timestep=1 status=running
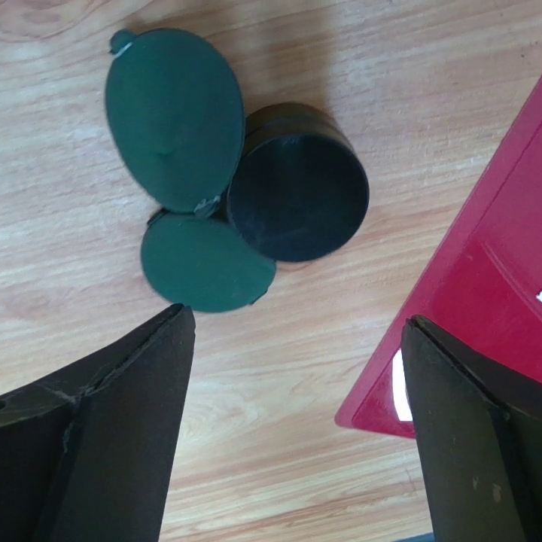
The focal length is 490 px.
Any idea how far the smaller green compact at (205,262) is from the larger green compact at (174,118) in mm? ~60mm
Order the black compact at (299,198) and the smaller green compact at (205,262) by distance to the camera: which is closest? the black compact
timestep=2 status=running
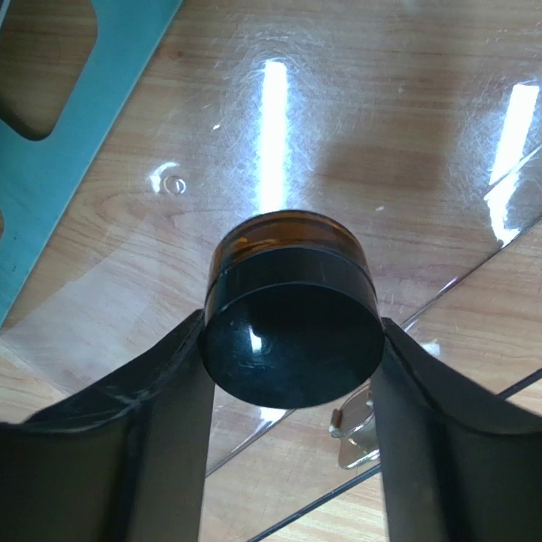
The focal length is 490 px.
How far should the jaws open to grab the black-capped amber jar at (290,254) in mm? ~43mm
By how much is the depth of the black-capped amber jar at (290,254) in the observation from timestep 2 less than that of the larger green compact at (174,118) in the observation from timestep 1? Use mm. 30mm
